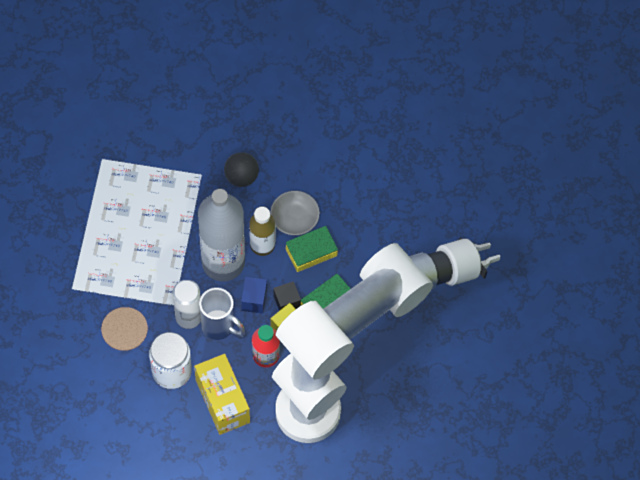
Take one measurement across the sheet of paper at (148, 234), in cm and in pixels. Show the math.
Physical size ≈ 20.6 cm
Opposite edges: (88, 221), (186, 242)
Size in the image = √((186 − 88)² + (242 − 221)²) = 100 px
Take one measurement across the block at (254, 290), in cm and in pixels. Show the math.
Physical size ≈ 6.6 cm
Opposite edges: (251, 311), (256, 278)
Size in the image = √((256 − 251)² + (311 − 278)²) = 33 px
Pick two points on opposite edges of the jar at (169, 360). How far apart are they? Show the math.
Physical size ≈ 7.6 cm
Opposite edges: (151, 363), (190, 357)
Size in the image = √((190 − 151)² + (363 − 357)²) = 39 px
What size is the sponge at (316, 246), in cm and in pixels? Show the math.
Physical size ≈ 9.2 cm
Opposite edges: (290, 257), (332, 240)
Size in the image = √((332 − 290)² + (257 − 240)²) = 45 px
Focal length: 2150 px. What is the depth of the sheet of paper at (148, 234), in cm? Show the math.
Depth = focal length × physical size ÷ size in the image = 2150 × 20.6 ÷ 100 = 442.9 cm
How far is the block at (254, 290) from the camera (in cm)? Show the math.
Depth = focal length × physical size ÷ size in the image = 2150 × 6.6 ÷ 33 = 430.0 cm
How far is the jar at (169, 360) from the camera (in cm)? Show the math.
Depth = focal length × physical size ÷ size in the image = 2150 × 7.6 ÷ 39 = 419.0 cm
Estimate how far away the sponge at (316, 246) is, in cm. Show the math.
Depth = focal length × physical size ÷ size in the image = 2150 × 9.2 ÷ 45 = 439.6 cm
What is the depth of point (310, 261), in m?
4.355
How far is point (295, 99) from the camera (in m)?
4.540
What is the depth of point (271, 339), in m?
4.199
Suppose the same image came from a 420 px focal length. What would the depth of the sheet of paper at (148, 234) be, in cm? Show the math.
Depth = focal length × physical size ÷ size in the image = 420 × 20.6 ÷ 100 = 86.5 cm
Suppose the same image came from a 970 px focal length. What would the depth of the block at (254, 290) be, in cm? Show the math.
Depth = focal length × physical size ÷ size in the image = 970 × 6.6 ÷ 33 = 194.0 cm
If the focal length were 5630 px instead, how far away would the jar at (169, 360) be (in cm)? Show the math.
Depth = focal length × physical size ÷ size in the image = 5630 × 7.6 ÷ 39 = 1097.1 cm
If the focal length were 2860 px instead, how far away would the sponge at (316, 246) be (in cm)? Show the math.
Depth = focal length × physical size ÷ size in the image = 2860 × 9.2 ÷ 45 = 584.7 cm
